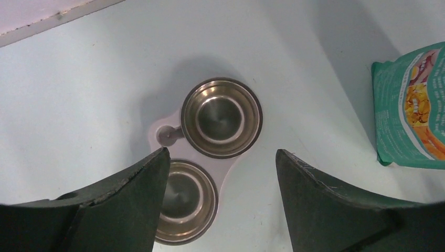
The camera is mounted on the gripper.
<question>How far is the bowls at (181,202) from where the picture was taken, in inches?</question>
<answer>15</answer>
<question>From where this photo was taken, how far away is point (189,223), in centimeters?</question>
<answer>38</answer>
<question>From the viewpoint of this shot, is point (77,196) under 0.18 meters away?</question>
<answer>Yep</answer>
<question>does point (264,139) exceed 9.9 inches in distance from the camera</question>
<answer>Yep</answer>
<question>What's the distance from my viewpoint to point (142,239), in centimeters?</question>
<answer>10</answer>
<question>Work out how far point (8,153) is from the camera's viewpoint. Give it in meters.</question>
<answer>0.38</answer>
